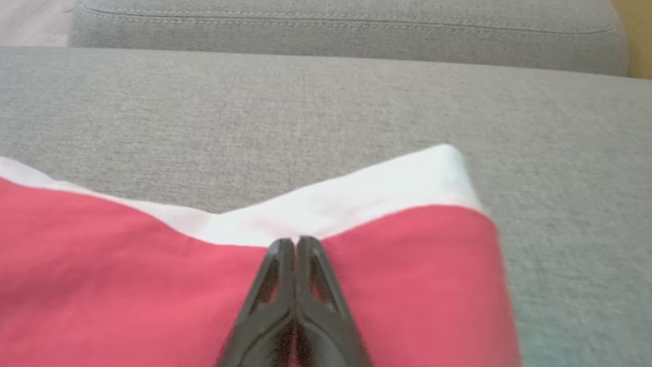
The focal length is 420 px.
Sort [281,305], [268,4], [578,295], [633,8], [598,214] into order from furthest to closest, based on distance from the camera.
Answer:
1. [633,8]
2. [268,4]
3. [598,214]
4. [578,295]
5. [281,305]

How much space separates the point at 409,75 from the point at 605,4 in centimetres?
31.8

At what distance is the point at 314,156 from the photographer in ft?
0.540

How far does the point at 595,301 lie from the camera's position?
0.407 ft

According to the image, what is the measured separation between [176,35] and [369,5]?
17.5cm

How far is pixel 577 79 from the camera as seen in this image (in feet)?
0.799

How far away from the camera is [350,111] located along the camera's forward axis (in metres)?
0.194

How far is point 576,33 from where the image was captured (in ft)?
1.299

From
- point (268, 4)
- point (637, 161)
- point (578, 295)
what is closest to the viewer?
point (578, 295)

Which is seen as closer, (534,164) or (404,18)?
(534,164)

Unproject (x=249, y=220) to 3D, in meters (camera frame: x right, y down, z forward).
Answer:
(-0.024, 0.011, 0.126)

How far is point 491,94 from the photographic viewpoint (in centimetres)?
21.7

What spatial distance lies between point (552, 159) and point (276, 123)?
0.113 meters

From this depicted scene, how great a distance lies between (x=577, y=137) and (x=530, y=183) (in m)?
0.047

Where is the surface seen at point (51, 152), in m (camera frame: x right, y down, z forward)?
(-0.108, -0.012, 0.157)

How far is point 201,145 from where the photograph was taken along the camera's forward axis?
0.165 metres

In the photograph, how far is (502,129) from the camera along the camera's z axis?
0.189 metres

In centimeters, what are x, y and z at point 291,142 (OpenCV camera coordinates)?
(-1.4, -1.6, 17.1)

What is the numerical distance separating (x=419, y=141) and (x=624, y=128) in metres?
0.100

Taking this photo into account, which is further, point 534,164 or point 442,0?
point 442,0

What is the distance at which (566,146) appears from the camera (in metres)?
0.183

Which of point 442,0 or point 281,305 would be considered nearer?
point 281,305

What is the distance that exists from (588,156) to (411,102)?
0.076 meters
